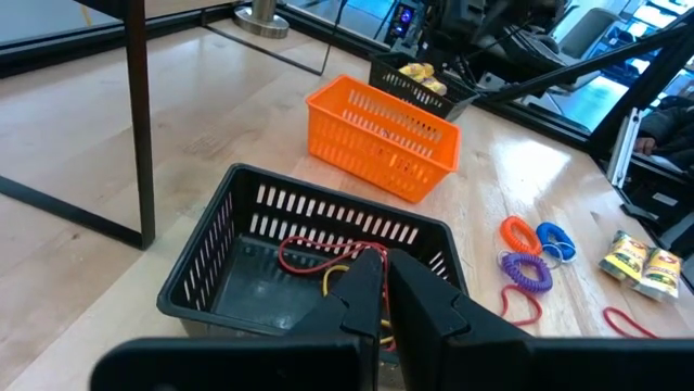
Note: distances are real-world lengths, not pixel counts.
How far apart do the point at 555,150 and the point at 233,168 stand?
62.8 centimetres

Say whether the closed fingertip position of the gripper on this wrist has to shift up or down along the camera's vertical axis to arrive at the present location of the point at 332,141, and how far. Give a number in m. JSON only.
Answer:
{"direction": "up", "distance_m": 0.075}

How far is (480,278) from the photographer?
31.0cm

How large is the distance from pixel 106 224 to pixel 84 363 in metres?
0.09

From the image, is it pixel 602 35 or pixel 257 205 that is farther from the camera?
pixel 602 35

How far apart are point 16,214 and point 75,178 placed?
0.142ft

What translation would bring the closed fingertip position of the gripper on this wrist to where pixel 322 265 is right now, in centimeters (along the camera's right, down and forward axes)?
(-3.0, 2.9, 14.4)

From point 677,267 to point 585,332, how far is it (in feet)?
0.60

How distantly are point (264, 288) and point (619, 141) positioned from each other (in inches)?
27.22

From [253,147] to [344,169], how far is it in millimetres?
95

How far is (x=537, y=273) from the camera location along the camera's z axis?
0.34m

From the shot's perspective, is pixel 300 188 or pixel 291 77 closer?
pixel 300 188

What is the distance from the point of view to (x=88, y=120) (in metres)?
0.30

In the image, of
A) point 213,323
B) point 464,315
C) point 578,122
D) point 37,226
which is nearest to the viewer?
point 464,315

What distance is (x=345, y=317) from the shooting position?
0.210 feet

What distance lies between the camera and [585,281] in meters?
0.36

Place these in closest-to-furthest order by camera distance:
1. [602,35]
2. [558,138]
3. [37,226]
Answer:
1. [37,226]
2. [558,138]
3. [602,35]

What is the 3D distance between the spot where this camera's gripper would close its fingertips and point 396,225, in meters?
0.16

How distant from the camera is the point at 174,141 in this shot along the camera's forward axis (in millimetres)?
316

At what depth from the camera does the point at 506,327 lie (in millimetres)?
61

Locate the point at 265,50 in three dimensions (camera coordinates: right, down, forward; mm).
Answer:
(-135, -236, 555)

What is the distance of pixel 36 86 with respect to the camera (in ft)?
1.02

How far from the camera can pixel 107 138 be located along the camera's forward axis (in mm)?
292

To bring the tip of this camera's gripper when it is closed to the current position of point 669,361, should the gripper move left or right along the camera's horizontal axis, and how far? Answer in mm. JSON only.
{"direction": "right", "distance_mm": 22}

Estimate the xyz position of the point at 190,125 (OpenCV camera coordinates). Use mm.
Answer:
(-156, -72, 342)

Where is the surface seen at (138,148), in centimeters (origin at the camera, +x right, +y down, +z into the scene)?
(-10.9, -2.6, 18.0)

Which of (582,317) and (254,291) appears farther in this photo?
(582,317)
